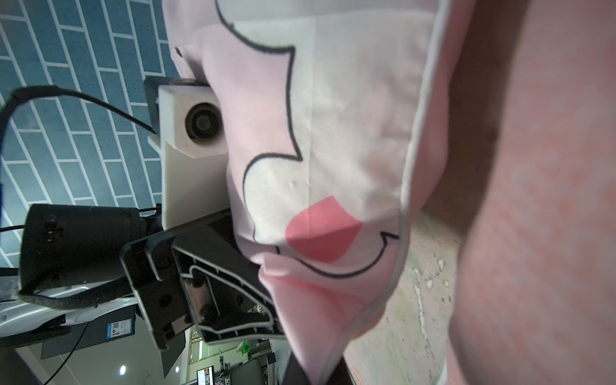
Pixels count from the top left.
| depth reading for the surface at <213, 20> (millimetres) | 67 |
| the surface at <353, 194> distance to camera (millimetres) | 68 |
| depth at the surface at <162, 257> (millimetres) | 114 |
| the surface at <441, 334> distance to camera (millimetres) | 124 |
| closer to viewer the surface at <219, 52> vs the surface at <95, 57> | surface at <219, 52> |
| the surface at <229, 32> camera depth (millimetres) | 63 |
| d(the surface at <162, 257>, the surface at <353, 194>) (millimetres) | 107 |
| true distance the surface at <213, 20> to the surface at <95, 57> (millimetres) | 614 |
